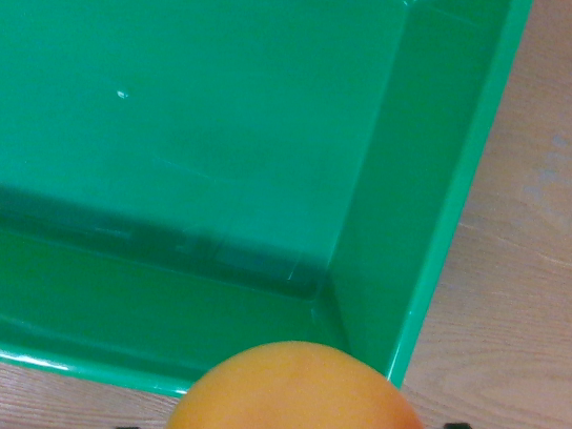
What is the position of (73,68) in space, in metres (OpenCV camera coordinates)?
(-0.140, -0.096, 0.429)

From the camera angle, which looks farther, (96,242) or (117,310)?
(96,242)

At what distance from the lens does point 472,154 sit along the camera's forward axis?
1.124 ft

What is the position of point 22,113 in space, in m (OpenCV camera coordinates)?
(-0.174, -0.067, 0.431)

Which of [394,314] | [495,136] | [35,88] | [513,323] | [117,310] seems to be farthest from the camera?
[513,323]

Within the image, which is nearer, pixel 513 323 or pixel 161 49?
pixel 161 49

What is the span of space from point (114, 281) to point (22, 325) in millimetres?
79

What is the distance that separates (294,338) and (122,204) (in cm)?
15.1

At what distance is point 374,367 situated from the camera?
379 millimetres

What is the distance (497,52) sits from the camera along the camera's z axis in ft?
1.091

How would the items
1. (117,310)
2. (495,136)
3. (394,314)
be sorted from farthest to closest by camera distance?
(495,136)
(117,310)
(394,314)

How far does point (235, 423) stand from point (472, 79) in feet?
0.902

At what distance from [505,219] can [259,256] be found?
18.7 centimetres

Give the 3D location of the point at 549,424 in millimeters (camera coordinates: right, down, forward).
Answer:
(216, 172, 527)

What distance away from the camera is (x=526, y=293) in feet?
1.637

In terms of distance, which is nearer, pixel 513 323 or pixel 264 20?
pixel 264 20

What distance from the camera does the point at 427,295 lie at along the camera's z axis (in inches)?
14.07

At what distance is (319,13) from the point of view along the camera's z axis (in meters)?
0.438

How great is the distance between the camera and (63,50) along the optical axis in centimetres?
42.6

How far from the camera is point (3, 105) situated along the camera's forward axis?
0.429 meters

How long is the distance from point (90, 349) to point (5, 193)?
145 mm

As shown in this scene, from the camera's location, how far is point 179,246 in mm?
460

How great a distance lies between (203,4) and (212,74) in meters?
0.045
